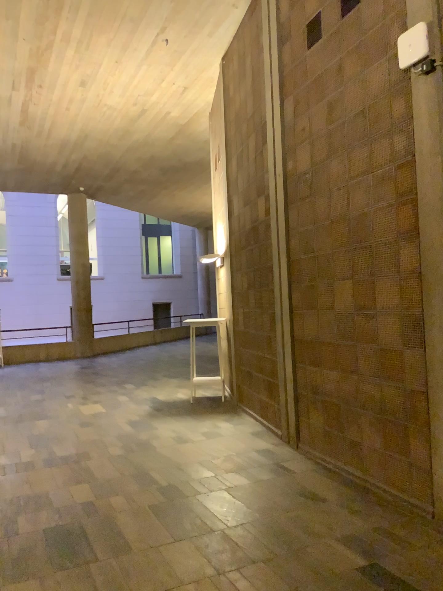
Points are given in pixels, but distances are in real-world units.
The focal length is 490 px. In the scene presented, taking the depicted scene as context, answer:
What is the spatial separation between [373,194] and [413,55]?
931 millimetres

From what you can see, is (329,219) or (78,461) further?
(78,461)

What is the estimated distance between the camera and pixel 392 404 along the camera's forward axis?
3.45 meters

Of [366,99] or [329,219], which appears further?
[329,219]

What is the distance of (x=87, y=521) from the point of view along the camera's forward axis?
324 centimetres

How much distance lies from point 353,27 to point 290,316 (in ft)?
8.19

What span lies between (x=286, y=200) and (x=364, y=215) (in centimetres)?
129

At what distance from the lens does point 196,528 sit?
3102 millimetres

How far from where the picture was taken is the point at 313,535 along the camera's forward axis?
9.65 feet

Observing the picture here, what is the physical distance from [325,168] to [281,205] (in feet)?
2.78

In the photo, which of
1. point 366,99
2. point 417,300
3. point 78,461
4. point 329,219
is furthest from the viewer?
point 78,461

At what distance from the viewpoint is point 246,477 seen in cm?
393

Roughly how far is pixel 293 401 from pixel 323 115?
104 inches

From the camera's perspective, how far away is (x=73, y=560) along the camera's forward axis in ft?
9.08

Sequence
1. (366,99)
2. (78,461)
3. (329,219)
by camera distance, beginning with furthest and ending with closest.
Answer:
1. (78,461)
2. (329,219)
3. (366,99)

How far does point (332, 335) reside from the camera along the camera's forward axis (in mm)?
4117

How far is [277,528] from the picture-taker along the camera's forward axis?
3055mm

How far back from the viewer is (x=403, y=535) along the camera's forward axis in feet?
9.46

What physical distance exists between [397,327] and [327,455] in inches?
56.3

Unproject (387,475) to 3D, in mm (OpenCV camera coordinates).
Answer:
(1188, 1325, 3492)

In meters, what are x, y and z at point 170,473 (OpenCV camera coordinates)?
(-0.41, 1.53, 4.09)

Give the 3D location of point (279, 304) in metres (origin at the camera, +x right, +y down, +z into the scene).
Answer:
(0.59, 0.16, 4.95)
